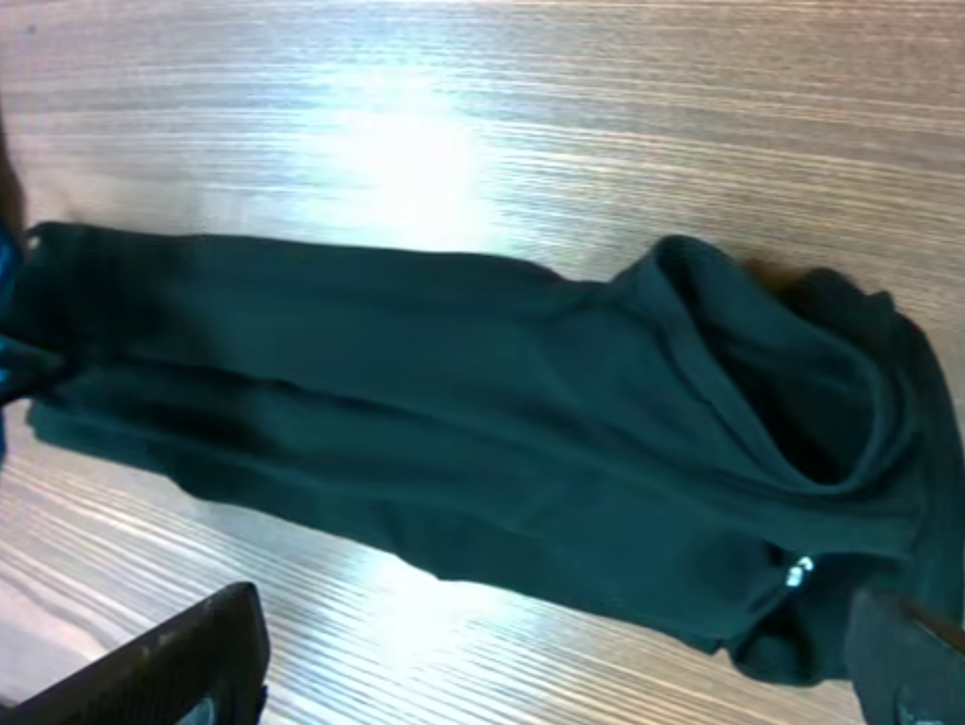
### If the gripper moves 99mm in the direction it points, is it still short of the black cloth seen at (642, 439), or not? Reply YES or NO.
YES

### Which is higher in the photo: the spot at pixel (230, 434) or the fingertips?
the spot at pixel (230, 434)

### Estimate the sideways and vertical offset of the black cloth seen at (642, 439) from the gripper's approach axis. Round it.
right: 3cm; down: 8cm

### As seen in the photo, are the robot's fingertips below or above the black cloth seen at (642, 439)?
below

